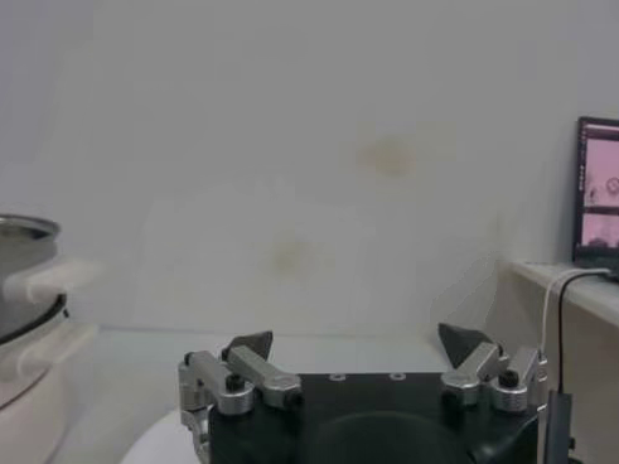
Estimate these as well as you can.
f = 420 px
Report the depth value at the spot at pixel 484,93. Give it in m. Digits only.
0.690
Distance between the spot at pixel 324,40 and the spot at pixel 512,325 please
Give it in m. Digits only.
0.604
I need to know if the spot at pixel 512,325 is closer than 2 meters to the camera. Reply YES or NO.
YES
